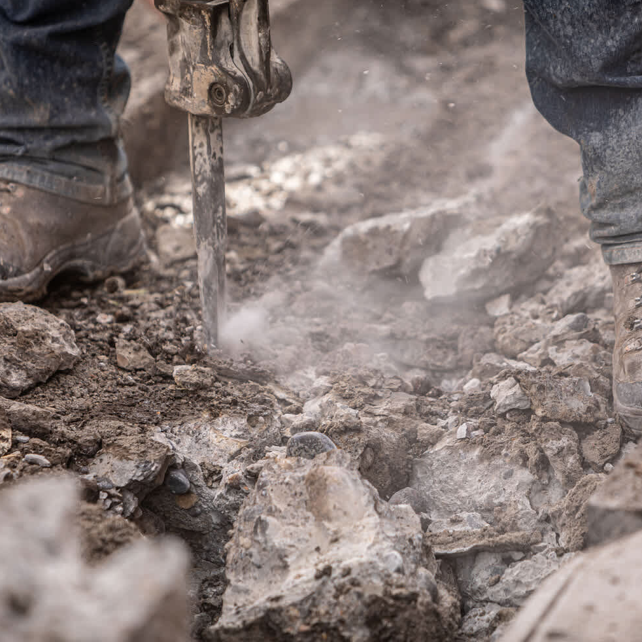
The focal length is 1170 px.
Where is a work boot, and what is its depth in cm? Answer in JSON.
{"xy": [21, 248], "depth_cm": 129.5}
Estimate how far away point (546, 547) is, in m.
1.018
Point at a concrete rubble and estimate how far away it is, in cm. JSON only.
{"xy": [14, 350], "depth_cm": 114.1}
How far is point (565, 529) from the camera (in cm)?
102.2
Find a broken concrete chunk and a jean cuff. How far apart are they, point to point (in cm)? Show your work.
Broken concrete chunk: at (397, 239), depth ≈ 140.5 cm
Jean cuff: at (59, 182), depth ≈ 133.9 cm
Gap in the image plane ≈ 39.2 cm
Depth gap = 140.5 - 133.9 = 6.6 cm
Distance = sqrt(gap in the image plane^2 + depth gap^2) = sqrt(39.2^2 + 6.6^2) = 39.8 cm
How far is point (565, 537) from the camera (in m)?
1.018
